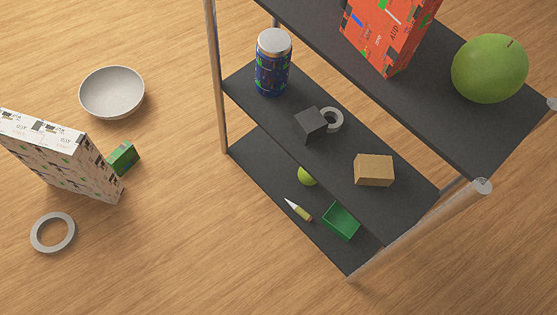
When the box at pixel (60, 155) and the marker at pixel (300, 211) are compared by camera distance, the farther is the marker.
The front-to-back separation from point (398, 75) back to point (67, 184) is 50.4cm.
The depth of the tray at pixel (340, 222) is 105.9cm.
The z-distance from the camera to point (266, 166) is 112.2cm.
